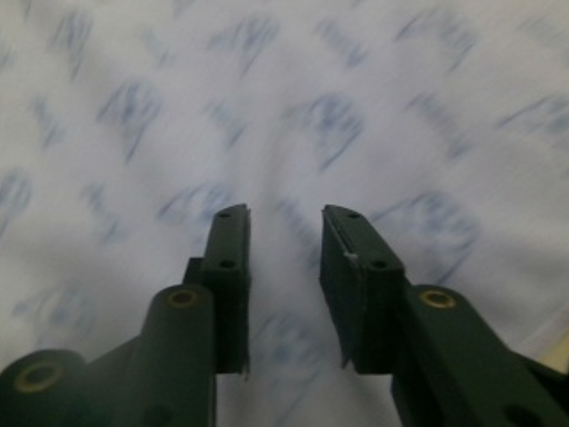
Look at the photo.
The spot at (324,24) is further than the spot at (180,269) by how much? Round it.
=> Around 4 centimeters
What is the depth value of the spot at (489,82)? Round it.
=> Around 15 centimeters
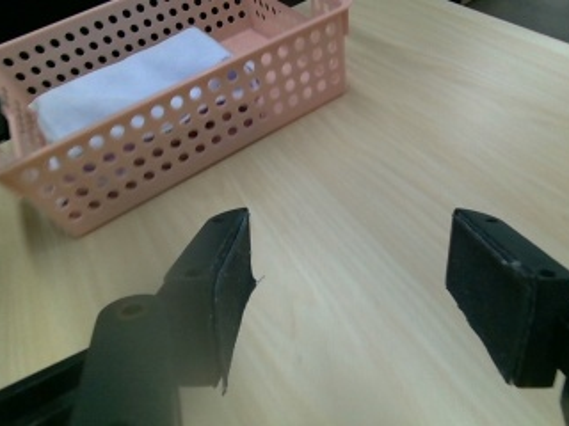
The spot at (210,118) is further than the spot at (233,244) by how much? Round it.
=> Around 22 centimeters
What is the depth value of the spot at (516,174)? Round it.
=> Around 26 centimeters
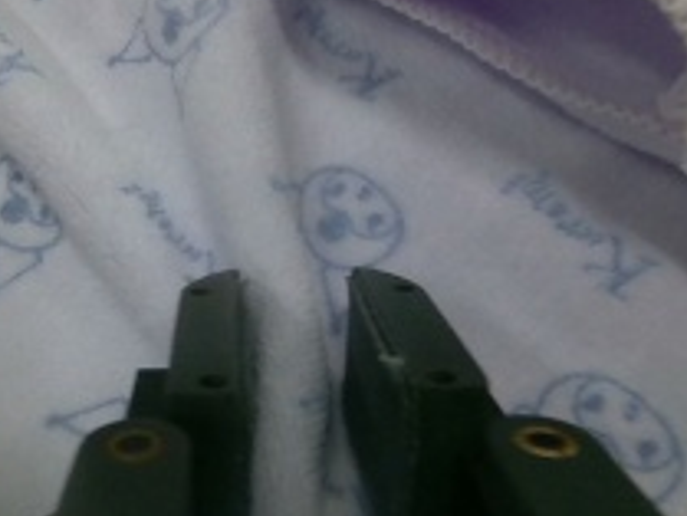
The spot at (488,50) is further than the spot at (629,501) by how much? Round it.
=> Around 6 centimeters
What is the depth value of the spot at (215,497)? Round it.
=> Around 7 centimeters
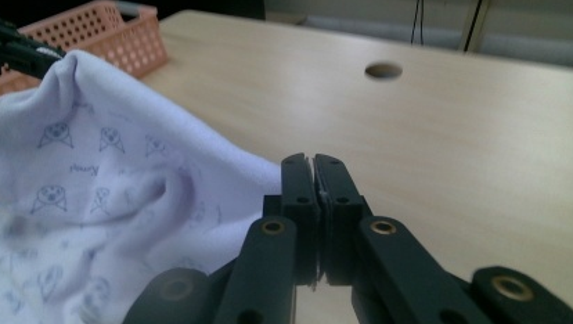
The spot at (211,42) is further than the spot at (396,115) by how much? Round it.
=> Around 23 centimeters
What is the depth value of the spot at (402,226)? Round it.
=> Around 7 centimeters
